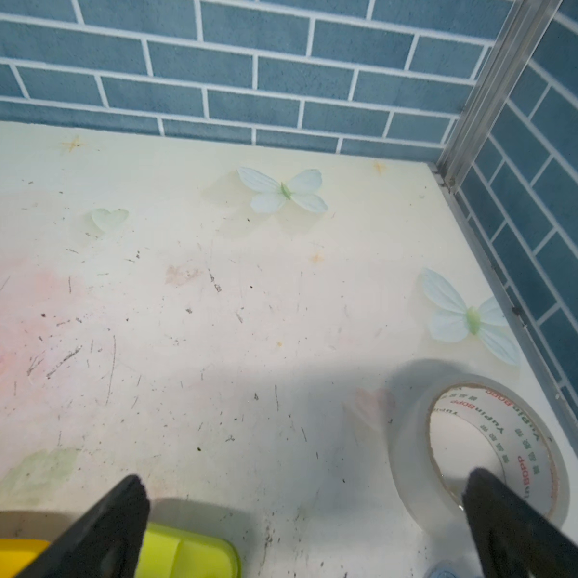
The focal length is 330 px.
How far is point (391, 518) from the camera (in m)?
0.209
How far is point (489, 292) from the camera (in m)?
0.344
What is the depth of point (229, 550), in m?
0.172
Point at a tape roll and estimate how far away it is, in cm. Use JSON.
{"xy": [467, 426], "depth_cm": 25.3}
